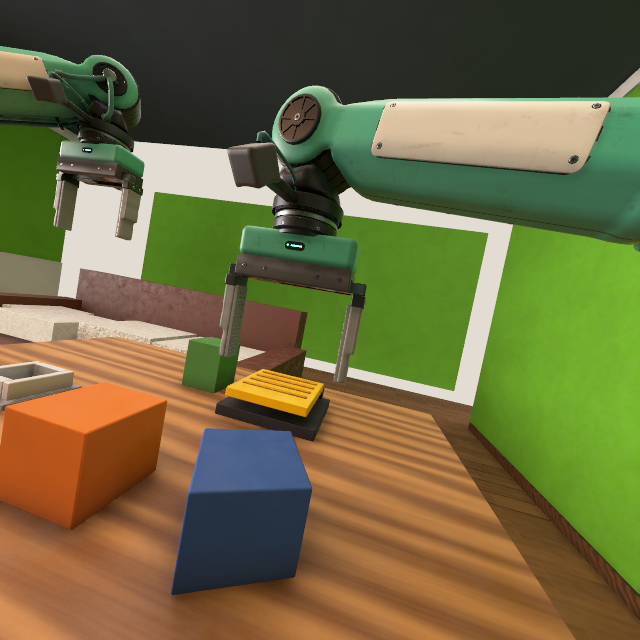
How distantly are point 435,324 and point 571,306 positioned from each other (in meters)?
3.117

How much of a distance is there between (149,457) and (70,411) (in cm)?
10.1

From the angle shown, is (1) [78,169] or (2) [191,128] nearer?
(1) [78,169]

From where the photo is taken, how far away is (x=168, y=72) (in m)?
2.489

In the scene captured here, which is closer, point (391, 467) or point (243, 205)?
point (391, 467)

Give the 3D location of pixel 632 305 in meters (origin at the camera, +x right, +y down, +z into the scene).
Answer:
(1.731, -0.080, 1.444)

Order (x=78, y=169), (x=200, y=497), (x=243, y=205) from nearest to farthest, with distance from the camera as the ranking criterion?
(x=200, y=497), (x=78, y=169), (x=243, y=205)

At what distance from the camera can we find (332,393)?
76.7 cm

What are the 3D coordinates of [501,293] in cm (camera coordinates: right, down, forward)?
(205.2, -30.0, 294.7)

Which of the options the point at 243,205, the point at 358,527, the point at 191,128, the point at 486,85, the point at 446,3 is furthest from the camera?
the point at 243,205

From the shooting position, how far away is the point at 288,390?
20.91 inches

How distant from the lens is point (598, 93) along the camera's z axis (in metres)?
1.919

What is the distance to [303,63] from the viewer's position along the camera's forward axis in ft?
6.988

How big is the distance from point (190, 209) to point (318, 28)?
5.023m

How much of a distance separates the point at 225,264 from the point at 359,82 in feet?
14.333

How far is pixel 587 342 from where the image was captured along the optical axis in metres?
1.686

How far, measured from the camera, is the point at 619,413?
1398 mm

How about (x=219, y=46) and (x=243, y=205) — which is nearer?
(x=219, y=46)

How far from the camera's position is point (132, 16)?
2012mm

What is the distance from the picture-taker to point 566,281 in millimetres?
1980

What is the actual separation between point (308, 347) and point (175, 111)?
4102mm

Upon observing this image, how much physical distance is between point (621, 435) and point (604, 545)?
56.8 cm

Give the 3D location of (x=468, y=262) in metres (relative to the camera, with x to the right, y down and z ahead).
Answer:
(2.765, -1.071, 4.854)
